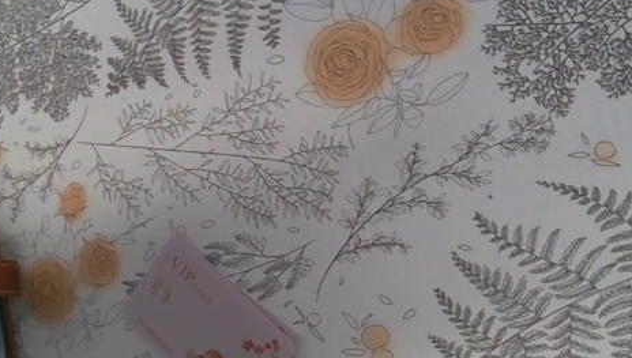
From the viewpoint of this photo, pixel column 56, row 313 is 33 cm away.
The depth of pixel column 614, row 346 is 24 cm.
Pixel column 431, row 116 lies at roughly 27 cm from the camera.
